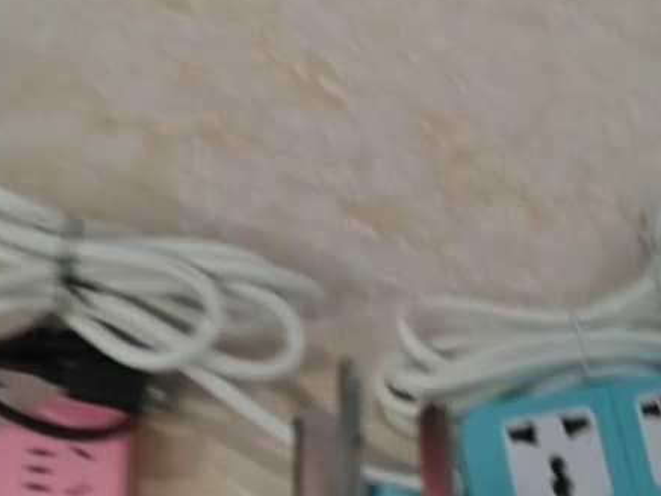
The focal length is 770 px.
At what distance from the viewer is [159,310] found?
0.849ft

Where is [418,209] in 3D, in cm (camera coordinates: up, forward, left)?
(1.8, 35.8, -4.1)

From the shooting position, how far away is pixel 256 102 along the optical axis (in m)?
0.399

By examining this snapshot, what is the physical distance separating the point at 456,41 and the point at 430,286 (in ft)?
0.553

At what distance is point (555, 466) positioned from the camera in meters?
0.249

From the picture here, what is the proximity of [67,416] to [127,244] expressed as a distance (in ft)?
0.217

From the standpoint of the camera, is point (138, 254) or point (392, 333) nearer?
point (138, 254)

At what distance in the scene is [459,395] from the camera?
0.910 feet

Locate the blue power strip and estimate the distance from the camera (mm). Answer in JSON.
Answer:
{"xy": [660, 445], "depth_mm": 250}

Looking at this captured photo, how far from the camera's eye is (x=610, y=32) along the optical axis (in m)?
0.440

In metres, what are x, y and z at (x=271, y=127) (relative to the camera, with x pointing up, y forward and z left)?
(0.061, 0.387, 0.030)

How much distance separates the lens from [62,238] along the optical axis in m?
0.241

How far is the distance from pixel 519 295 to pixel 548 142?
9.7 cm

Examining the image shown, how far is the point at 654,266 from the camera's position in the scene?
30.4 cm

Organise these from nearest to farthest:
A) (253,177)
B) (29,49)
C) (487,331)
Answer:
1. (487,331)
2. (253,177)
3. (29,49)

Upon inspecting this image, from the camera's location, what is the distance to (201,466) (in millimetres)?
284

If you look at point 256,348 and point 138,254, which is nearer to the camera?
point 138,254

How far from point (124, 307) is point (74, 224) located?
0.032 metres
